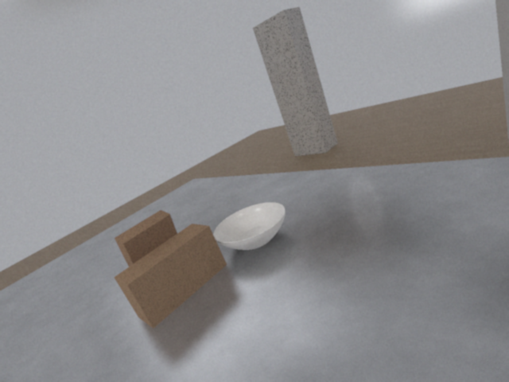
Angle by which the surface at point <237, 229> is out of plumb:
48°
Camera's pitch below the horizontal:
18°
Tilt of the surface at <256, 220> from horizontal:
42°
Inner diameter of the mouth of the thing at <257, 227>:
10.5 centimeters
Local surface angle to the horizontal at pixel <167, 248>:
0°
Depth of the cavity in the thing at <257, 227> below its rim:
2.7 centimeters
